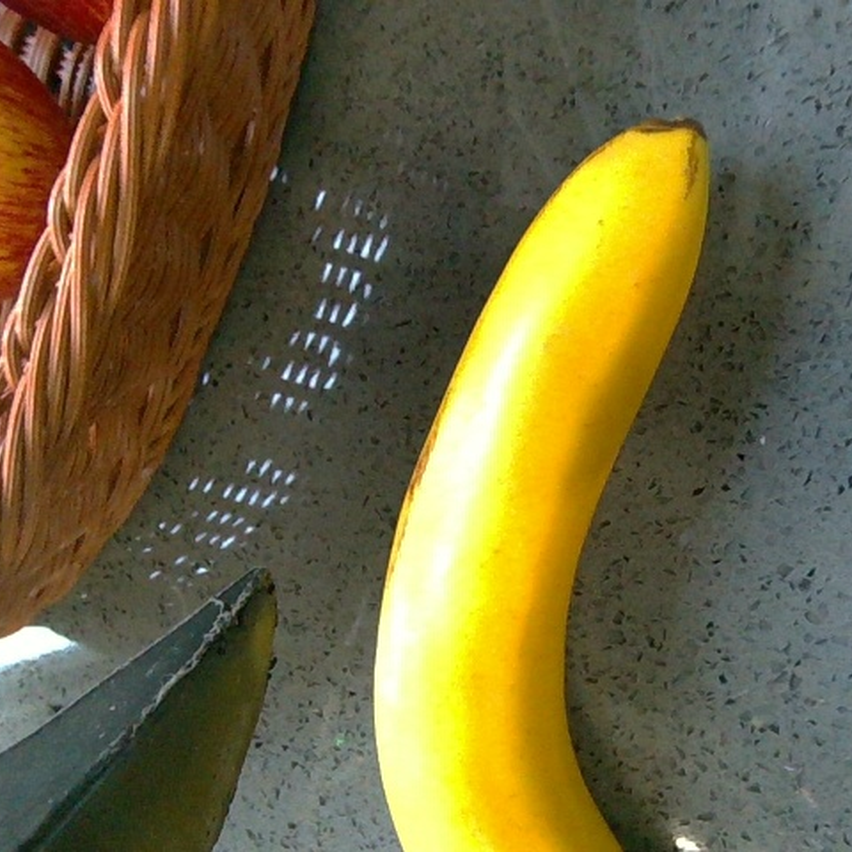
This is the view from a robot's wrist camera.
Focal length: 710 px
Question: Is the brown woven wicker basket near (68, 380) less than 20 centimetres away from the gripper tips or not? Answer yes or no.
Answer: Yes.

